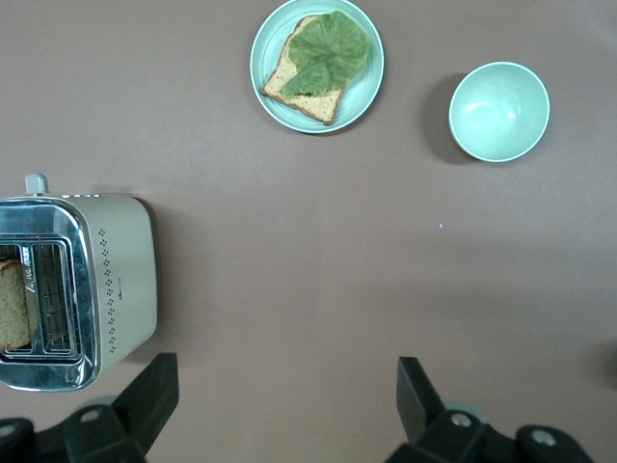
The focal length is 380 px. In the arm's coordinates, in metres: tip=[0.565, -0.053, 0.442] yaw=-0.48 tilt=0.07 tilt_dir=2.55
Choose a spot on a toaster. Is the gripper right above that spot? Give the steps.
Toaster: at (84, 246)
Going straight down, the gripper lands at: (325, 252)
Offset right in the image ~ -0.286 m
Offset up in the image ~ 0.032 m
Image right, in the arm's axes = (cos(yaw), sin(yaw)) = (cos(-0.48), sin(-0.48)) = (0.887, -0.462)
Image up, in the arm's axes = (-sin(yaw), cos(yaw)) = (0.462, 0.887)
Move = offset right * image right + offset up * image up = -0.286 * (0.887, -0.462) + 0.032 * (0.462, 0.887) = (-0.239, 0.161) m
New position = tip + move = (0.565, -0.053) + (-0.239, 0.161) = (0.326, 0.108) m
Distance to move = sqrt((-0.239)**2 + 0.161**2) = 0.288 m
Lined up (within 0.02 m)? 0.288 >= 0.02, so no
